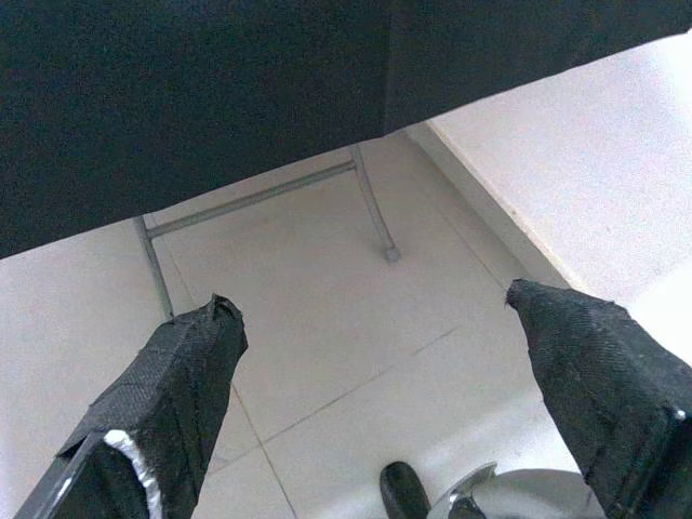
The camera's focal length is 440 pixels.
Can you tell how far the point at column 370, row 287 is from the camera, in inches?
Approx. 34.2 inches
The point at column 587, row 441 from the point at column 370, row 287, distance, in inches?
Approx. 31.2 inches
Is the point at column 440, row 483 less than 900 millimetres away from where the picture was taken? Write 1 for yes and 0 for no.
1
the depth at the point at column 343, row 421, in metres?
Approx. 0.765 metres
